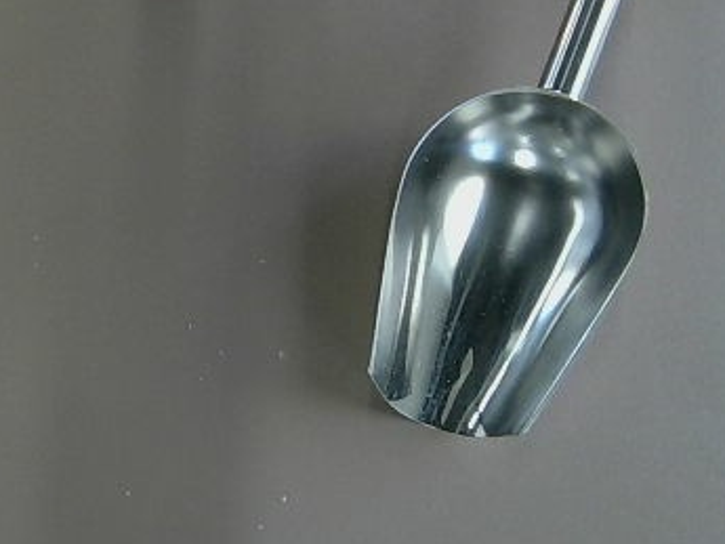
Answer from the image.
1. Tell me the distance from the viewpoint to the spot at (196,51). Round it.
about 45 cm
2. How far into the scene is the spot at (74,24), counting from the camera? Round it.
about 45 cm
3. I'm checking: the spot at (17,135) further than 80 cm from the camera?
no
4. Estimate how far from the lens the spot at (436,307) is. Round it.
about 42 cm
